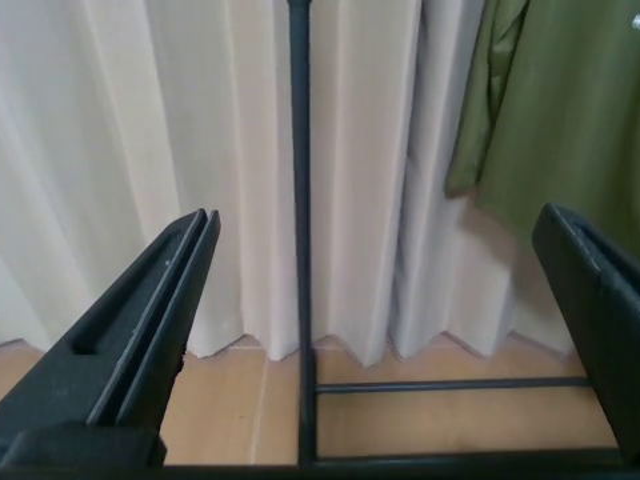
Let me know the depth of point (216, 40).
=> Approximately 65.5 cm.
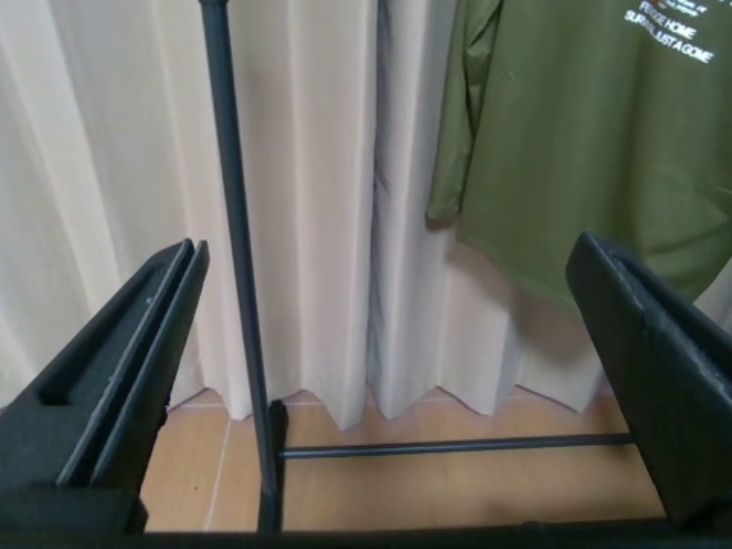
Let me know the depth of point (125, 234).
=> Approximately 72.1 cm.
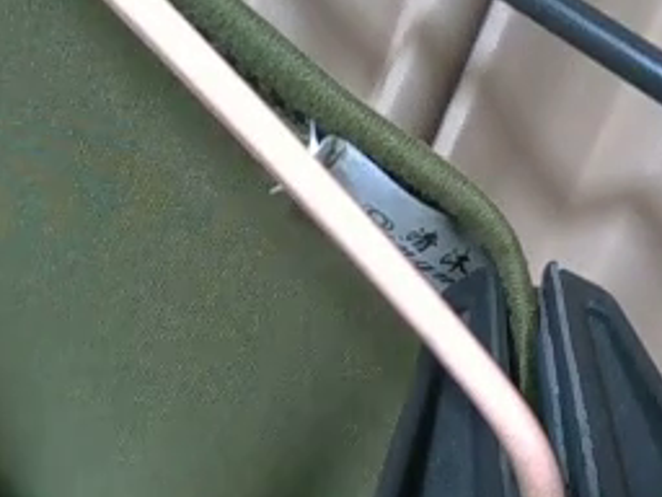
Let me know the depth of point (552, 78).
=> Approximately 57.7 cm.
